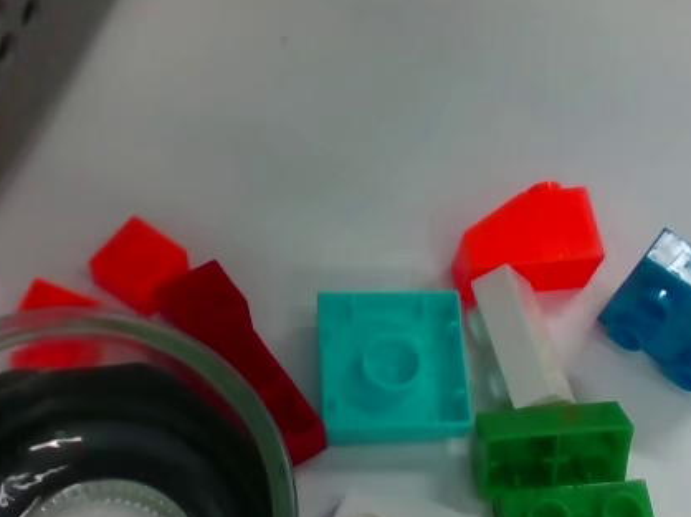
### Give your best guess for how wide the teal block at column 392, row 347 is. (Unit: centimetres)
I'd put it at 3.1cm.

